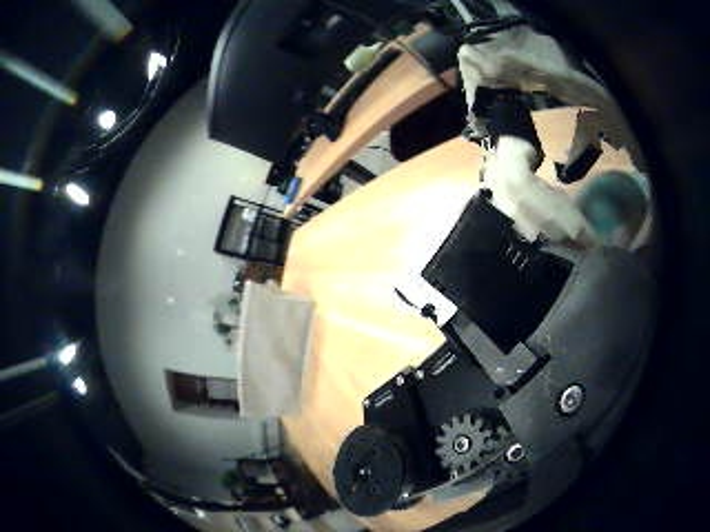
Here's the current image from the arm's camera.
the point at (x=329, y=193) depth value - 220.5 centimeters
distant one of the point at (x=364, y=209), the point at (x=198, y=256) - the point at (x=198, y=256)
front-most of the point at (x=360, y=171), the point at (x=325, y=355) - the point at (x=325, y=355)
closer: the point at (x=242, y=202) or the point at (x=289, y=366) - the point at (x=289, y=366)
